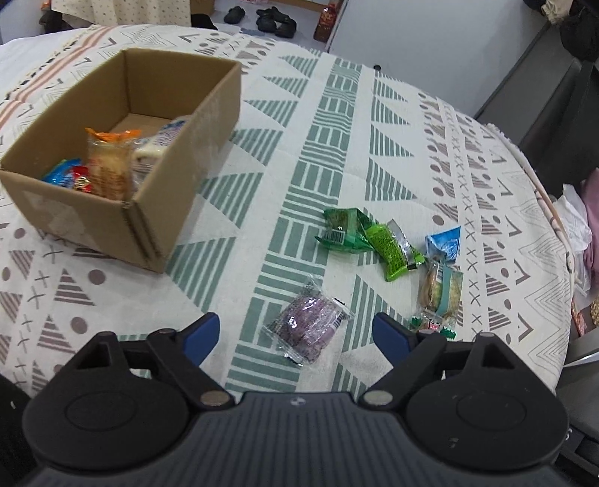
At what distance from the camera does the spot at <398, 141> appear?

368 mm

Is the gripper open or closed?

Open

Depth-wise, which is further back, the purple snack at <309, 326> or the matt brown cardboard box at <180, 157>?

the purple snack

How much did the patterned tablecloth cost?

The photo can't tell us what the tablecloth cost.

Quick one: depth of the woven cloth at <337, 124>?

354 mm

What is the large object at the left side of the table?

An open cardboard box

